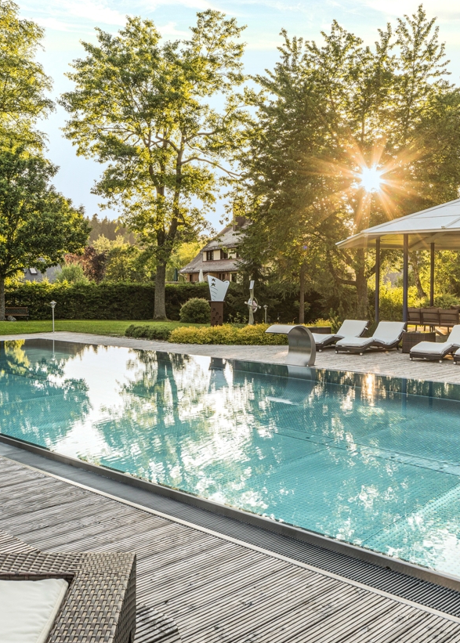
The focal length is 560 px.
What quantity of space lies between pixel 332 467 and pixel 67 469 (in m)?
2.63

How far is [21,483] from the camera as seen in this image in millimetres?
4923

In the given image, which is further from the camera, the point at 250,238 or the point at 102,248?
the point at 102,248

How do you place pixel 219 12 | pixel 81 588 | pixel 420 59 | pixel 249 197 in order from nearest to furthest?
pixel 81 588
pixel 420 59
pixel 249 197
pixel 219 12

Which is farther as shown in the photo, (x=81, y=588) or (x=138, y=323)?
(x=138, y=323)

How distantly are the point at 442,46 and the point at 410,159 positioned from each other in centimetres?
431

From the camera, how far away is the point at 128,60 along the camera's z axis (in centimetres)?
2629

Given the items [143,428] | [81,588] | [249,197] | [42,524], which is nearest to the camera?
[81,588]

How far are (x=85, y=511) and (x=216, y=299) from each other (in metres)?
16.1

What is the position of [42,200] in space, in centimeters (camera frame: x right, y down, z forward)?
(-842, -542, 2533)

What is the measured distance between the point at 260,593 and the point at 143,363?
34.9 feet

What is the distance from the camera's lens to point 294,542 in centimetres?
386

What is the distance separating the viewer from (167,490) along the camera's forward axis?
4801 mm

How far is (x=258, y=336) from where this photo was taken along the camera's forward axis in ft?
59.0

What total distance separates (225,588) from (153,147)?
2770 centimetres

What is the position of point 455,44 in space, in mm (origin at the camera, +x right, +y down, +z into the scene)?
(7808, -9597, 19436)

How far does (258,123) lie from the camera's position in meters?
20.6

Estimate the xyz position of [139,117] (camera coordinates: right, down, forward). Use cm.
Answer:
(-425, -966, 2661)

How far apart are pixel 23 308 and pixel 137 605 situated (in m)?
26.6

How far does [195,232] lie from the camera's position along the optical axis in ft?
99.8

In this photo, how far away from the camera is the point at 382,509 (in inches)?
179

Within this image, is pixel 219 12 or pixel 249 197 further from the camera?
pixel 219 12

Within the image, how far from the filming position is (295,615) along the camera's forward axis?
9.31 ft
